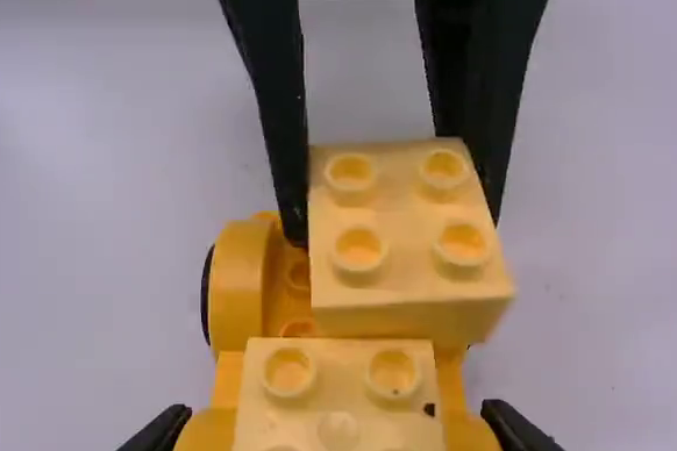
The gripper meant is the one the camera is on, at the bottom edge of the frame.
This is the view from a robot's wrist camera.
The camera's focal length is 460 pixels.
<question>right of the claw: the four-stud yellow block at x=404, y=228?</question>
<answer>yes</answer>
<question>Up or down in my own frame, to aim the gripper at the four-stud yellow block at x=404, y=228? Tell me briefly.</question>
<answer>You'd move up.</answer>
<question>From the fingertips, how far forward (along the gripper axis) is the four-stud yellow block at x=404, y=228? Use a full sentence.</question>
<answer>Along the tool axis, the four-stud yellow block at x=404, y=228 sits beyond the tool tip by 0.006 m.</answer>
